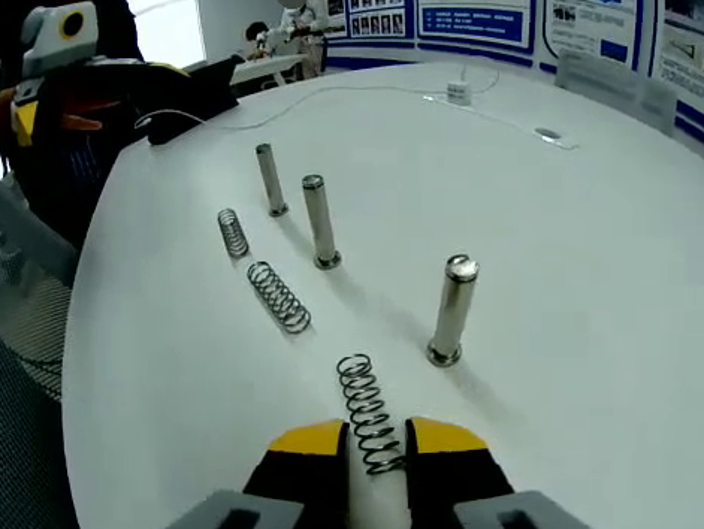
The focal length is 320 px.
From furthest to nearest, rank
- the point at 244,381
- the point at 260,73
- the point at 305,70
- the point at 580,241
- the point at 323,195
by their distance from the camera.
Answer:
the point at 305,70 → the point at 260,73 → the point at 580,241 → the point at 323,195 → the point at 244,381

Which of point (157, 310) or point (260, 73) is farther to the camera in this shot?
point (260, 73)

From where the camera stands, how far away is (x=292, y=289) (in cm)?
18.3

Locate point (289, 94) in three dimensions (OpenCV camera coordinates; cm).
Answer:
(-15.0, -38.6, 63.6)

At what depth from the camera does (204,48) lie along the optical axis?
3.20 m

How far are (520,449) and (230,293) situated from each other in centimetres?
17.7

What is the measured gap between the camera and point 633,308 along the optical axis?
5.42 inches

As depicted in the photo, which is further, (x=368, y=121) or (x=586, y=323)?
(x=368, y=121)

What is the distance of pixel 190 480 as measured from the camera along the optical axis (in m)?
0.10

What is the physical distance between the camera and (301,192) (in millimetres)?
271

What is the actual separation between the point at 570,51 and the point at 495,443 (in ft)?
3.64

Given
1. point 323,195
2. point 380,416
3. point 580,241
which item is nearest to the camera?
point 380,416

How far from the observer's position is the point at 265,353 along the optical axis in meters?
0.15

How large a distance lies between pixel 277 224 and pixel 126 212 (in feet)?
0.75

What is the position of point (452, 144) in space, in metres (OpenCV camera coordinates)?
(0.111, -0.138, 0.326)

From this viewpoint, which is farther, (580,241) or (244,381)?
(580,241)

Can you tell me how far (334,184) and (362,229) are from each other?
0.250 ft

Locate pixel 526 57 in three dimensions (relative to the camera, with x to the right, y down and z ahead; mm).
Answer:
(1180, -1474, 1601)

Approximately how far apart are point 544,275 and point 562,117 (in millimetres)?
473

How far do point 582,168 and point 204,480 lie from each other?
0.43 metres

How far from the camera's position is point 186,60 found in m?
3.17

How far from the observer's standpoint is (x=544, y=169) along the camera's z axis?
27.5 cm

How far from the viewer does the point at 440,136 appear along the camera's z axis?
348mm
